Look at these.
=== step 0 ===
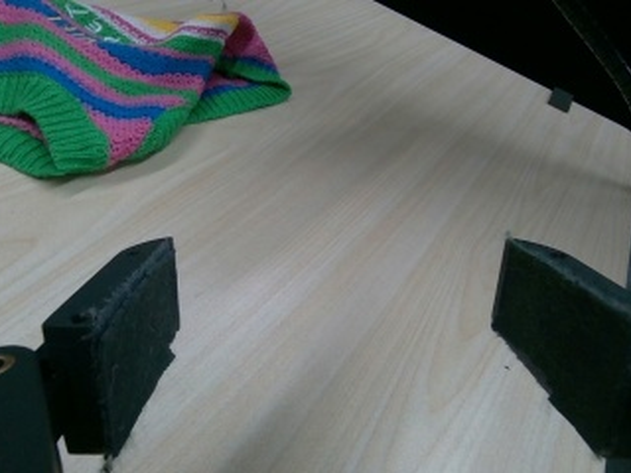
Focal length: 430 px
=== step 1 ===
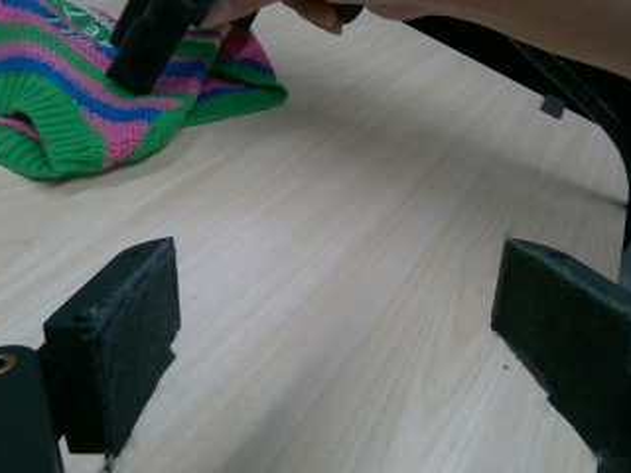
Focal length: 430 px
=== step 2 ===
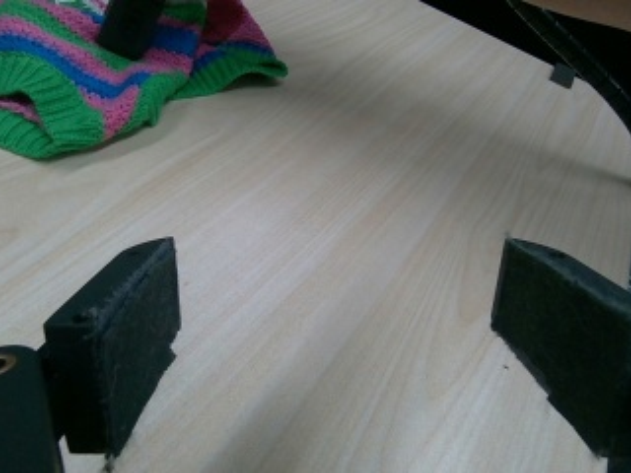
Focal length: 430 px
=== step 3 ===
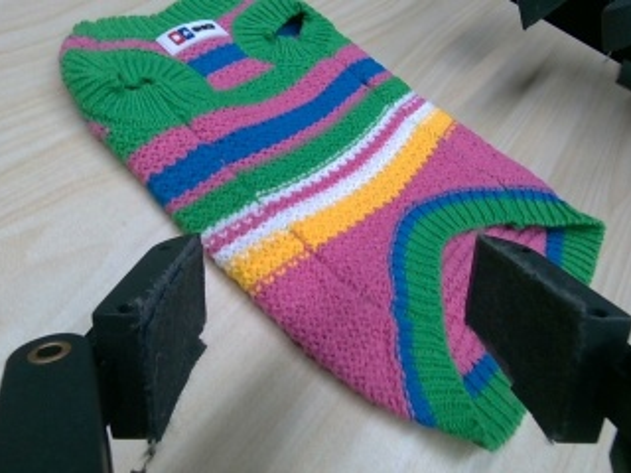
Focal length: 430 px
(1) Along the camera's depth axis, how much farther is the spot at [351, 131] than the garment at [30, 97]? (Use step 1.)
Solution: Approx. 9.7 cm.
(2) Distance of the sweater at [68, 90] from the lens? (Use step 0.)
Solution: Approx. 20.7 cm.
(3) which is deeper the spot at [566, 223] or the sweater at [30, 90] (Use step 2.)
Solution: The spot at [566, 223].
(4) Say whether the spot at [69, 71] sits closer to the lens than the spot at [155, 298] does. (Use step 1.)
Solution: No.
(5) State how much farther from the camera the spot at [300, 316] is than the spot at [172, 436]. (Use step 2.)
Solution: Approx. 4.0 cm.
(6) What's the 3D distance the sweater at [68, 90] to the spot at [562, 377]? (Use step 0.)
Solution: Approx. 23.4 cm.
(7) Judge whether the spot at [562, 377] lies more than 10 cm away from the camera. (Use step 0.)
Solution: No.
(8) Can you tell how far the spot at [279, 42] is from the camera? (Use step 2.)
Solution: Approx. 31.9 cm.
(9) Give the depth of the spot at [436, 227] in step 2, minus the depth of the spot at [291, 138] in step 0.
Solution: -3.6 cm.
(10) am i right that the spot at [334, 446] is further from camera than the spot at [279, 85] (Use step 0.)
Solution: No.
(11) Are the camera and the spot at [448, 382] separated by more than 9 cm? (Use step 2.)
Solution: Yes.
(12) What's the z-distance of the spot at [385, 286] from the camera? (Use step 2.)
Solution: Approx. 19.6 cm.
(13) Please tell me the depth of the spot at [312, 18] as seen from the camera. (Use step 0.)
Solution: Approx. 40.4 cm.
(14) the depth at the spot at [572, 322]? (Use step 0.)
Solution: Approx. 7.6 cm.
